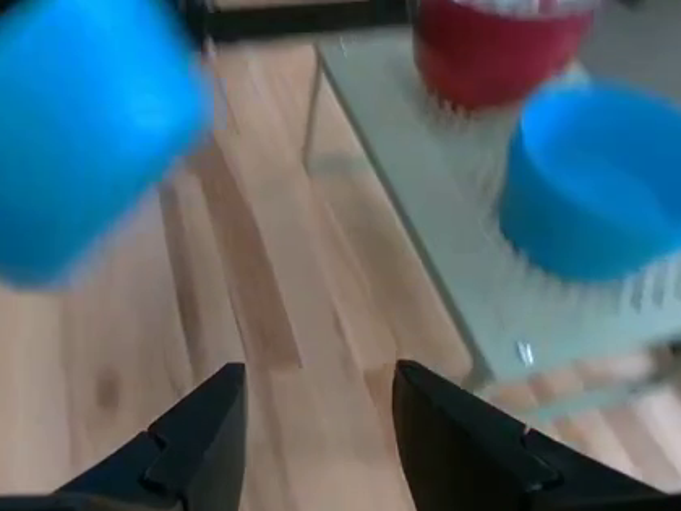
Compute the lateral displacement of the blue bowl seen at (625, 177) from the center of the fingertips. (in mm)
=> right: 218
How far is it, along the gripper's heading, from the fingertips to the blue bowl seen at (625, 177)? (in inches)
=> 9.8
